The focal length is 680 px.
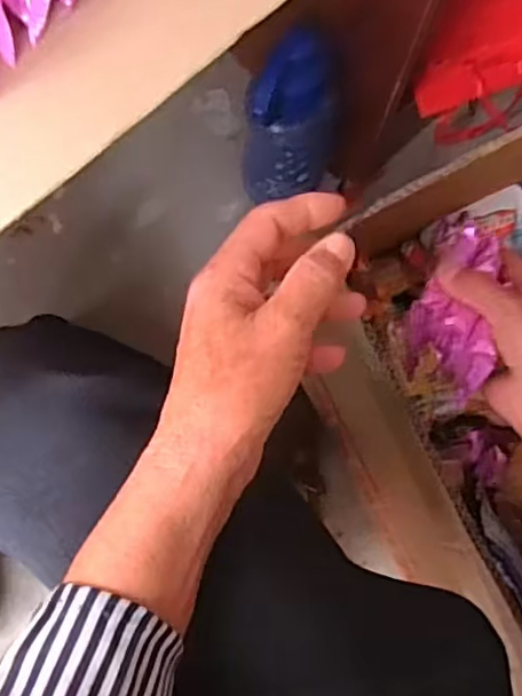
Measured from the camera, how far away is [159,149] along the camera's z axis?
87.9 centimetres

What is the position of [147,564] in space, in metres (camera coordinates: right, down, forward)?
(-0.042, 0.081, 0.241)

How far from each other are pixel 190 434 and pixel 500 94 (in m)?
0.658

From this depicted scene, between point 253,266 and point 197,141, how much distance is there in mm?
612

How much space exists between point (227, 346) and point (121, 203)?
2.080 ft

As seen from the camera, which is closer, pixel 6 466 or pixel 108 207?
pixel 6 466

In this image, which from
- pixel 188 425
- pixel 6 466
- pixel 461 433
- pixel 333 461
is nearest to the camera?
pixel 188 425

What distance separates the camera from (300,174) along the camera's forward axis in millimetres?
745

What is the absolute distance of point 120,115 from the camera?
341 millimetres

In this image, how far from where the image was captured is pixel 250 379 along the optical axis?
10.37 inches

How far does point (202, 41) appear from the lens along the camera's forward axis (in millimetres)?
343

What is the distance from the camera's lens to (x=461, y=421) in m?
0.598

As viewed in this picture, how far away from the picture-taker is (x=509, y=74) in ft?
2.416

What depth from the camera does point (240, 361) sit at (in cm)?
26.6

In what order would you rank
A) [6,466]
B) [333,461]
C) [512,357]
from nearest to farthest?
[6,466], [512,357], [333,461]

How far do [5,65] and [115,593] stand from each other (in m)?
0.249

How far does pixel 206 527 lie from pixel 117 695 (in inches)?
2.83

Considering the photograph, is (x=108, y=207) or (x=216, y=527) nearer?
(x=216, y=527)

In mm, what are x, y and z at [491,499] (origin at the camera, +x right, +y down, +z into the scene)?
(198, 134, 598)

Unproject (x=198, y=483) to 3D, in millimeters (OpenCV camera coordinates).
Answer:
(-24, 52, 253)

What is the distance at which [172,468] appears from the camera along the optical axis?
9.94 inches

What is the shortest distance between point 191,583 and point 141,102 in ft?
0.742

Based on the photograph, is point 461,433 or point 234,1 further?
point 461,433
